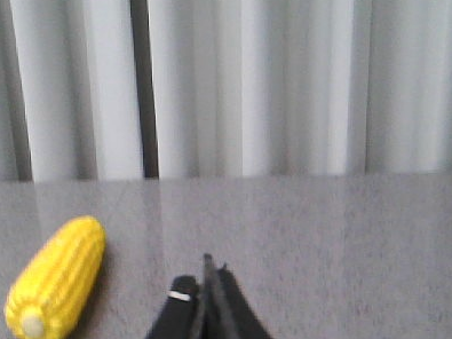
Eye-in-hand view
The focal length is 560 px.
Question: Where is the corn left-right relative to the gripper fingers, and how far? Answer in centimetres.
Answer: left by 10.5 cm

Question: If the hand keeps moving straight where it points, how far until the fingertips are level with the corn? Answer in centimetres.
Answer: about 22.7 cm

